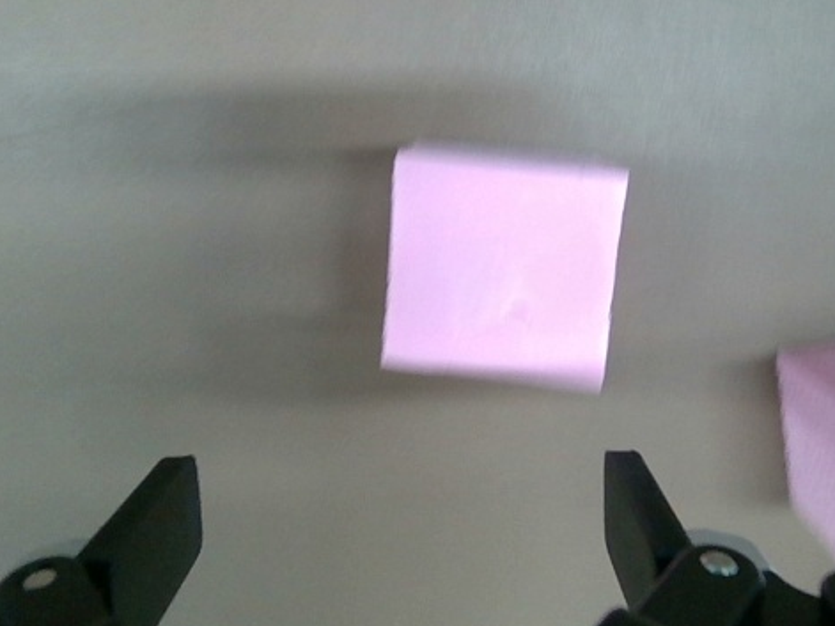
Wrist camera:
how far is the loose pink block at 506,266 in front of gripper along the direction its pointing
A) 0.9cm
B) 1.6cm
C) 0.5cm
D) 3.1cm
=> D
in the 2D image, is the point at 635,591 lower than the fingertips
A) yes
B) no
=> A
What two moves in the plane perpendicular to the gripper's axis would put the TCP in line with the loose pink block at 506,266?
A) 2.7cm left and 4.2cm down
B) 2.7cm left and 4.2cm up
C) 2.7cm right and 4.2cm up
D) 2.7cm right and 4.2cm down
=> C
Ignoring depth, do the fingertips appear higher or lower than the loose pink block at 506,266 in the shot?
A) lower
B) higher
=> A
